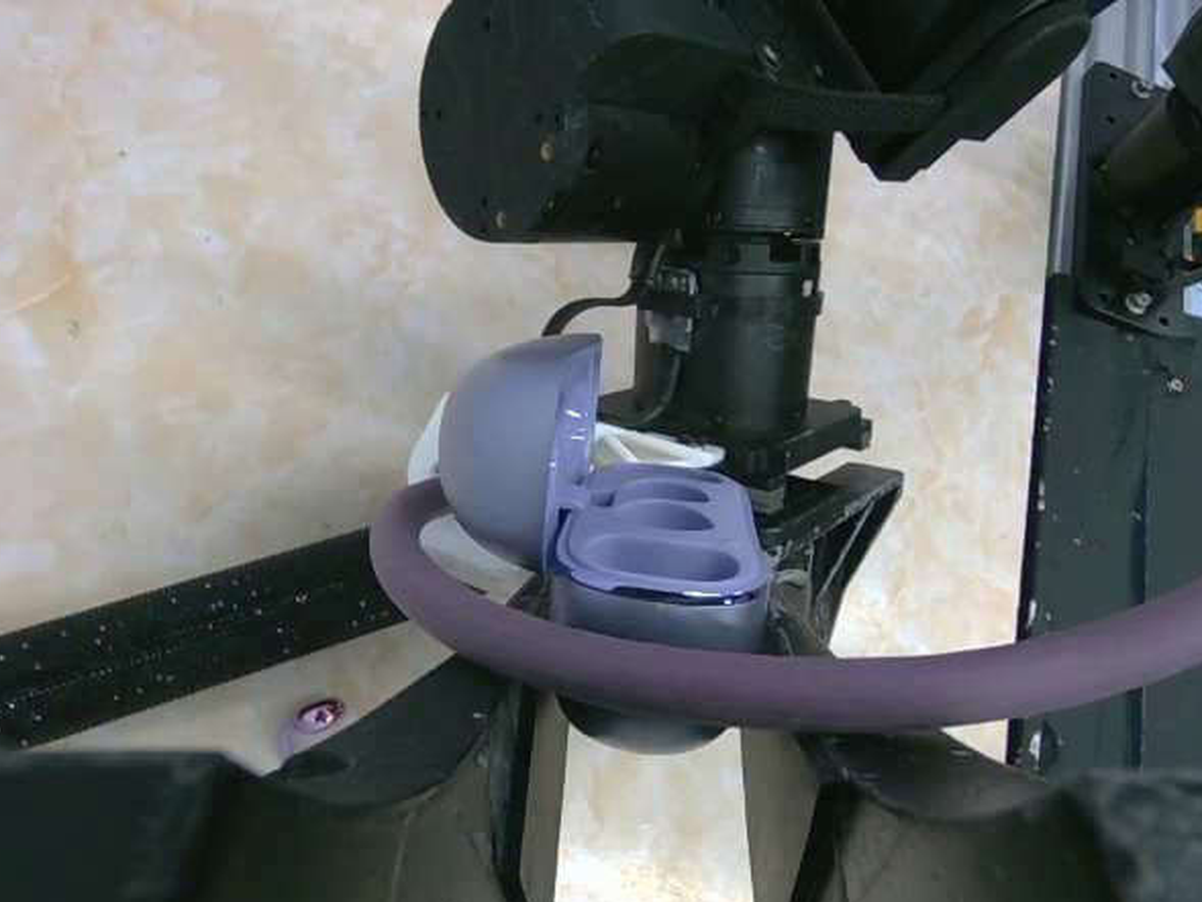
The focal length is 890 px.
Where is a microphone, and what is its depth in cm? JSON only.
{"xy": [56, 678], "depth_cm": 28.1}
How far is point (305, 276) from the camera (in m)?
0.388
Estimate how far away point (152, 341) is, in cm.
36.1
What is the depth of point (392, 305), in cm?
39.5
